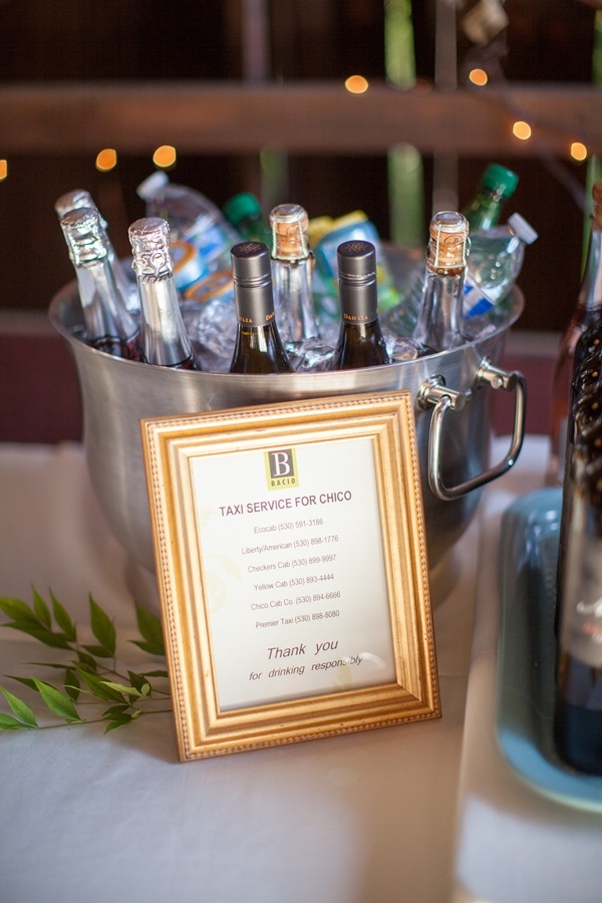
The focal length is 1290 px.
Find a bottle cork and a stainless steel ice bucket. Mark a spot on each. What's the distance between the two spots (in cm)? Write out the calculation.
Bottle cork: pixel (289, 232), depth ~ 98.7 cm
Stainless steel ice bucket: pixel (186, 390), depth ~ 91.8 cm
Offset across the image ~ 14.5 cm
Depth offset = 98.7 - 91.8 = 6.9 cm
Distance = sqrt(offset across the image**2 + depth offset**2) = sqrt(14.5**2 + 6.9**2) = 16.1 cm
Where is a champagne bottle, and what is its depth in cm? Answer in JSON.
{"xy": [159, 297], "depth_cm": 97.0}
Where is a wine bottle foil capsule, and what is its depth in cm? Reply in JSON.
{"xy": [252, 283], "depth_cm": 91.6}
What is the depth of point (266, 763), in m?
0.917
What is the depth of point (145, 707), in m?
0.967
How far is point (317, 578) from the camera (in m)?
0.926
